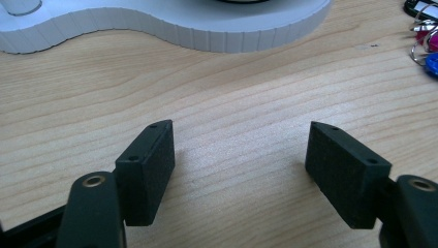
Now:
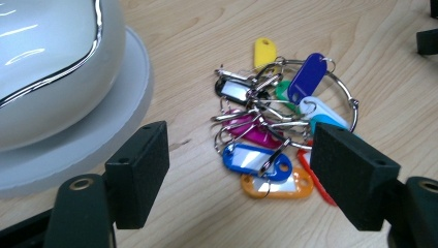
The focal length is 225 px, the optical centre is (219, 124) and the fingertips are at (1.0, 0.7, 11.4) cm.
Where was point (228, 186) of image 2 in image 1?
[431, 92]
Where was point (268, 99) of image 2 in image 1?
out of view
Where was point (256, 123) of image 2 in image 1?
out of view
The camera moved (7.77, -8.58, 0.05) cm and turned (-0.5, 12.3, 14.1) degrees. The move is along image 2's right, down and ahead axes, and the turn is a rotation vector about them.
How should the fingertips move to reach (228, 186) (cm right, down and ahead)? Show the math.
In image 1: (431, 92)
Lens distortion: small
Without the rotation = (431, 92) rotated by (0.5, -12.3, -14.1) degrees = (343, 57)
Shift in y = 57 - 186 = -129 px
Pixels from centre = 57 - 124 = -67 px
Depth = (focal length * move down - pixels from centre * move ahead) / shift = (225 * (-8.58) - (-67) * 0.05) / (-129) = (-1930.5 - (-3.35)) / (-129) = -1927.15 / (-129) = 14.9 cm
Right of the camera = (x - centre x) * depth / focal length = (228 - 219) * 14.9 / 225 = 0.6 cm
Down from the camera = (y - centre y) * depth / focal length = (186 - 124) * 14.9 / 225 = 4.1 cm
From the fingertips = (right, down, depth) - fingertips = (0.6, 4.1, 14.9) - (1.0, 0.7, 11.4) = (-0.4, 3.4, 3.5) cm
Between the fingers? no
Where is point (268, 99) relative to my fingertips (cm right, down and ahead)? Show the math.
In image 1: out of view, so can't triangulate
Depth by eye: about 18.4 cm
Right of the camera = (x - centre x) * depth / focal length = (268 - 219) * 18.4 / 225 = 4.0 cm
Down from the camera = (y - centre y) * depth / focal length = (99 - 124) * 18.4 / 225 = -2.0 cm
From the fingertips = (right, down, depth) - fingertips = (4.0, -2.0, 18.4) - (1.0, 0.7, 11.4) = (3.0, -2.7, 7.0) cm
Between the fingers? no
